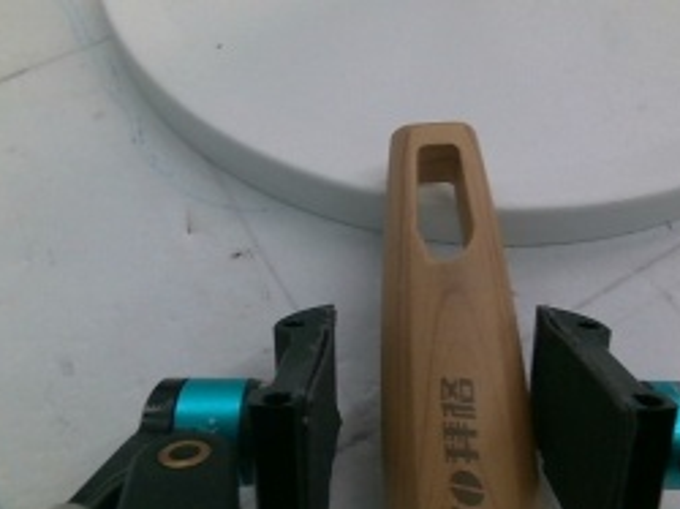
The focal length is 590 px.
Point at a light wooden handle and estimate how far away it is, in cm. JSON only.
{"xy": [463, 507], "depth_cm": 7.9}
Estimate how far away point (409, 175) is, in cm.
10.2
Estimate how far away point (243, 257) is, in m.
0.123
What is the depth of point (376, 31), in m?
0.135
